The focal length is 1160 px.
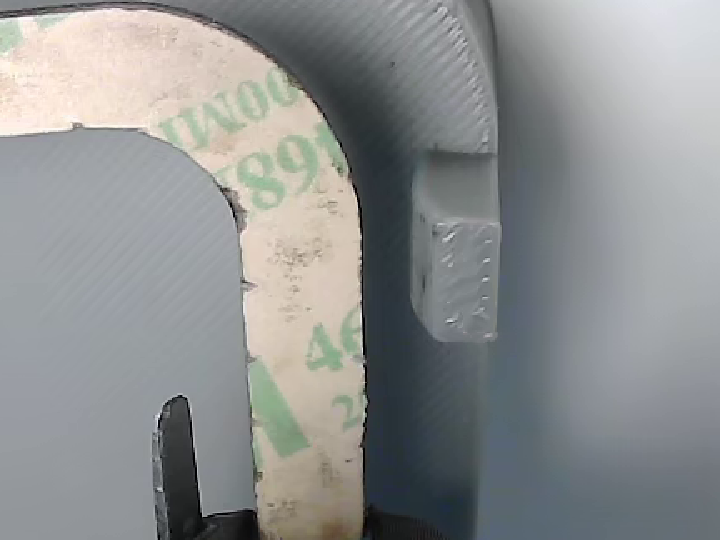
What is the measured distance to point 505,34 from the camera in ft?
0.551

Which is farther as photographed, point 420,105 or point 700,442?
point 700,442

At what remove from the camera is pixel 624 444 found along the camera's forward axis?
0.638 feet

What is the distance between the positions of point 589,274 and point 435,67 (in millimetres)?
75

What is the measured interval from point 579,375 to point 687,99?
2.00 inches

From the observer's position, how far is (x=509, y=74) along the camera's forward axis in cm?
17.1

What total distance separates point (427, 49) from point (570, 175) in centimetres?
6.6

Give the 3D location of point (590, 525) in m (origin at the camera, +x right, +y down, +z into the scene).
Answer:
(0.042, 0.046, 0.202)

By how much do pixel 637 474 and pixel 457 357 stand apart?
83 mm

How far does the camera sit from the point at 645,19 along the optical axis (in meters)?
0.165

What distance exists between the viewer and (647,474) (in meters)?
0.196

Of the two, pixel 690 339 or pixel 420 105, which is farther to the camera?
pixel 690 339

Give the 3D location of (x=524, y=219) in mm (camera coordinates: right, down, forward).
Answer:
(26, -8, 180)

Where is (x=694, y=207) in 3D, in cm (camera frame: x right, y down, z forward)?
(5.3, -1.0, 17.6)

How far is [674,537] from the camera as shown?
0.202 m

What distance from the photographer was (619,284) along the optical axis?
0.182 m

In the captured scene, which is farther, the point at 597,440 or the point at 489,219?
the point at 597,440

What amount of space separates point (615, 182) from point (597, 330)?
0.026 meters

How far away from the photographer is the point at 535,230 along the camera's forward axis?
0.180m

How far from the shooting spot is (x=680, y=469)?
19.5 centimetres

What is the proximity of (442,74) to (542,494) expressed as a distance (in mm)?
106
